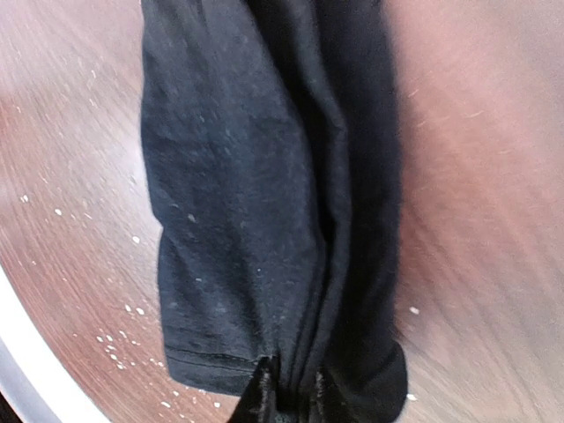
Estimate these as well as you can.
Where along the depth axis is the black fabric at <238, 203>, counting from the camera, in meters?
0.111 meters.
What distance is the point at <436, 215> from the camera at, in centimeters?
9.3 centimeters.
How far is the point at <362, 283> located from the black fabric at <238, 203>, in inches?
2.1 inches.
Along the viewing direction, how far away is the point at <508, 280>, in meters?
0.089 meters.
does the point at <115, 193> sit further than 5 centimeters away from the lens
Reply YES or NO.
YES.
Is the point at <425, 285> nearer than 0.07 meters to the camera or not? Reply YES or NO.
NO.
